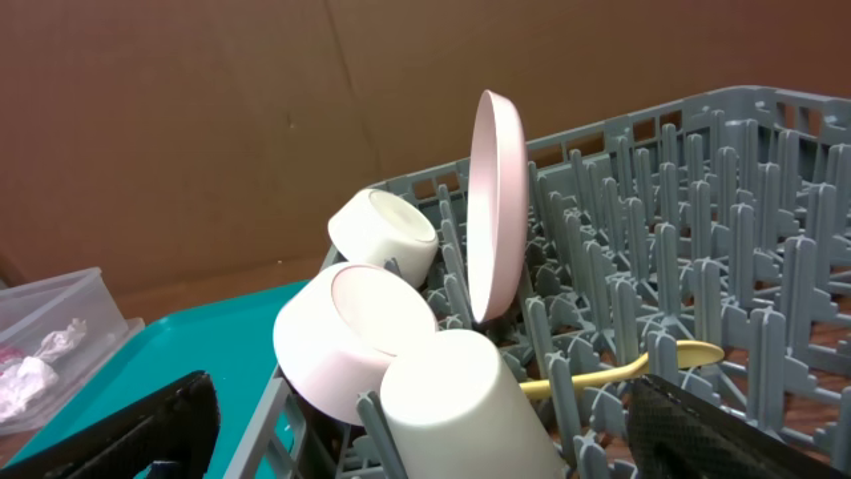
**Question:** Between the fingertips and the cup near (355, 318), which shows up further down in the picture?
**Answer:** The fingertips

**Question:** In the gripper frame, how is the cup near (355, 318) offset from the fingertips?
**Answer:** Left: 4.3 centimeters / down: 9.0 centimeters / forward: 15.7 centimeters

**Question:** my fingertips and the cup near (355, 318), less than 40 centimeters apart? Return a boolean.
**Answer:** True

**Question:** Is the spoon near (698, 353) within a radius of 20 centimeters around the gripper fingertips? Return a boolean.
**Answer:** False

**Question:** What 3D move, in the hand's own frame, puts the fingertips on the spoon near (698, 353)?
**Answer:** Right: 17.9 centimeters / down: 11.3 centimeters / forward: 15.2 centimeters

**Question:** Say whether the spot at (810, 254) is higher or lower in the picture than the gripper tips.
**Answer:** Higher

